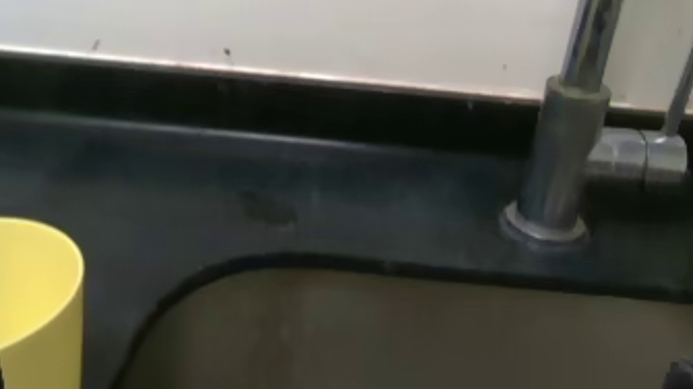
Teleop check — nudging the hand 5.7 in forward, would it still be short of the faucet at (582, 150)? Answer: Yes.
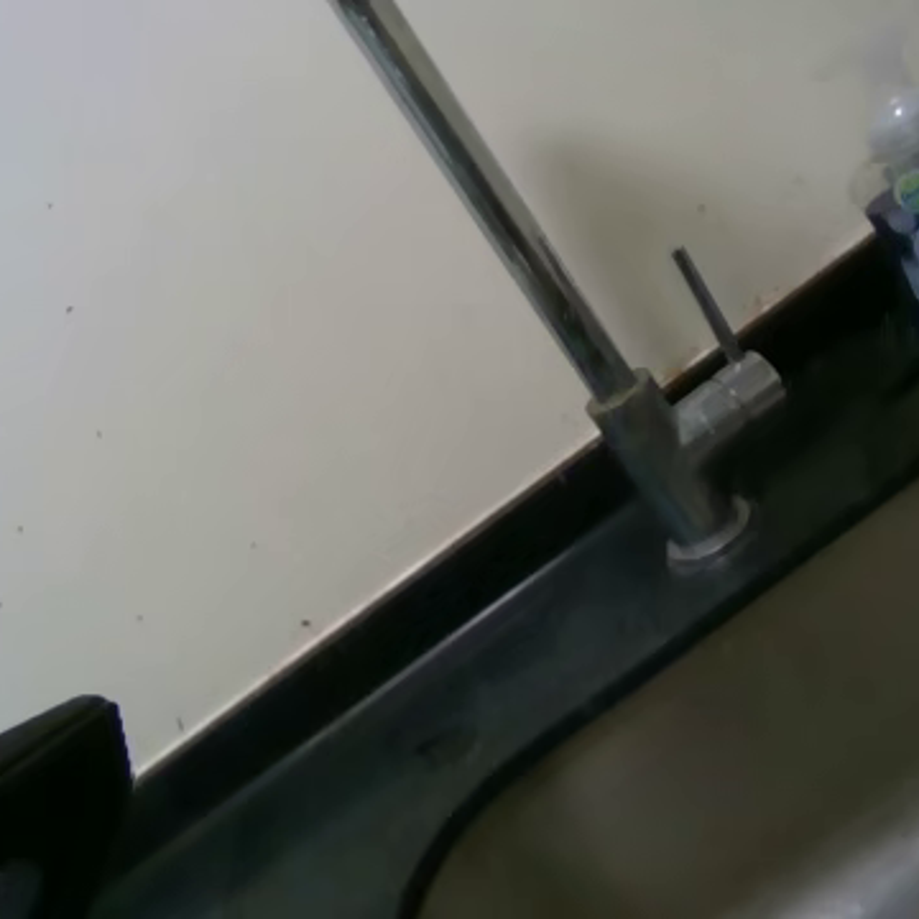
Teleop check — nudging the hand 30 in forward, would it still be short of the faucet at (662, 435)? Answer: No.
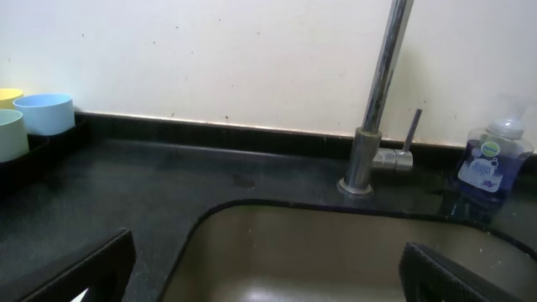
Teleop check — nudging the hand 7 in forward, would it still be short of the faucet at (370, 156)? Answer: Yes.
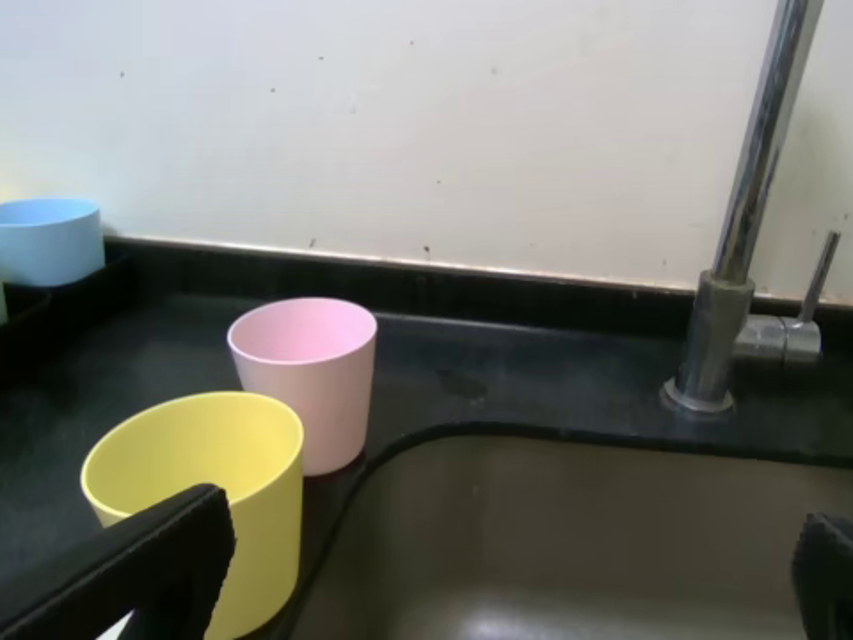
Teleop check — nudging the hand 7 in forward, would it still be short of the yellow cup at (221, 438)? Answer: No.
